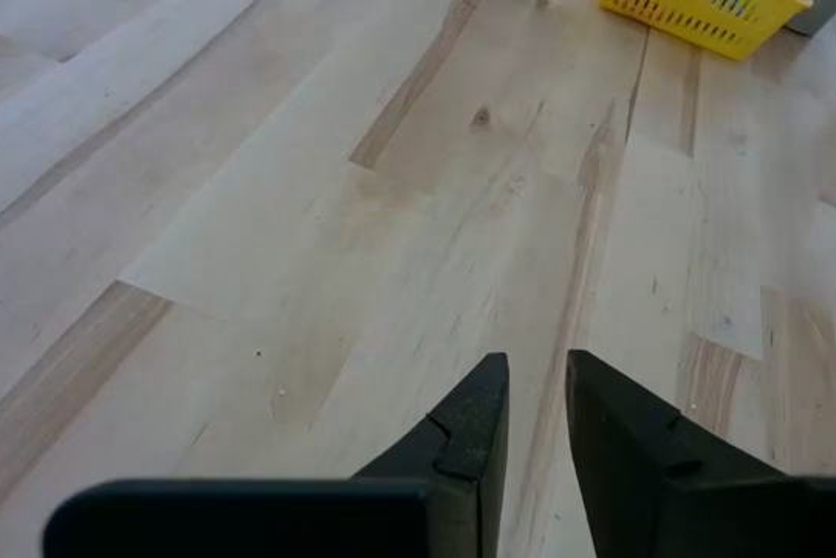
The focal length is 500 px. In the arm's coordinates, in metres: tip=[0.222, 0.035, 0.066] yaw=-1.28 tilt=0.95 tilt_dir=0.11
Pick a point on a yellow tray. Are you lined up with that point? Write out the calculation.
Yellow tray: at (726, 25)
Where the gripper would land if it went straight down: (464, 461)
Offset right in the image ≈ 0.185 m
Offset up in the image ≈ 0.321 m
Image right, in the arm's axes = (cos(yaw), sin(yaw)) = (cos(-1.28), sin(-1.28)) = (0.287, -0.958)
Image up, in the arm's axes = (-sin(yaw), cos(yaw)) = (0.958, 0.287)
Move = offset right * image right + offset up * image up = 0.185 * (0.287, -0.958) + 0.321 * (0.958, 0.287) = (0.361, -0.085) m
New position = tip + move = (0.222, 0.035) + (0.361, -0.085) = (0.583, -0.050) m
Distance to move = sqrt(0.361^2 + (-0.085)^2) = 0.371 m
Lined up (within 0.02 m)? 0.371 >= 0.02, so no
